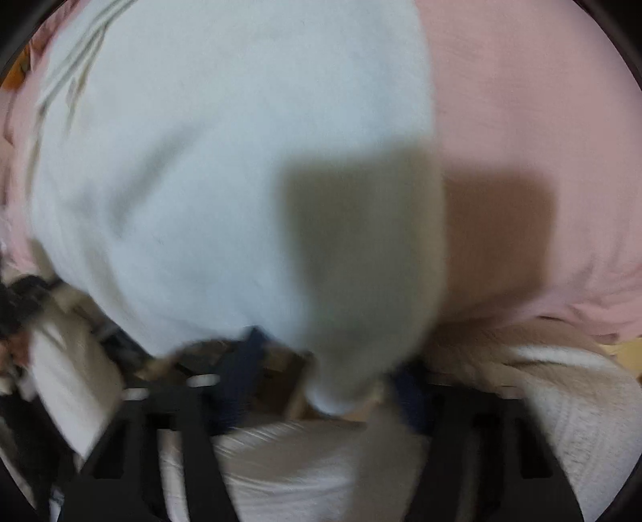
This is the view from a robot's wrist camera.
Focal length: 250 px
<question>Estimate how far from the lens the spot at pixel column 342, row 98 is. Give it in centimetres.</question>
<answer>Approximately 6.1 centimetres</answer>
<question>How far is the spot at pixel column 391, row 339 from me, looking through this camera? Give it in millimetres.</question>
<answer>Approximately 91 millimetres</answer>
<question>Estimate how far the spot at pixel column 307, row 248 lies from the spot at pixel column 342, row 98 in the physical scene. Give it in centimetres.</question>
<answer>Approximately 5.2 centimetres</answer>
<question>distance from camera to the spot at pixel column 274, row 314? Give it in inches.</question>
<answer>Approximately 4.1 inches</answer>
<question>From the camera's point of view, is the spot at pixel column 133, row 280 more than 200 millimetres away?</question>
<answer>No</answer>
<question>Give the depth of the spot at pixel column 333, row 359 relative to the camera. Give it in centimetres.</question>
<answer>Approximately 10.5 centimetres</answer>
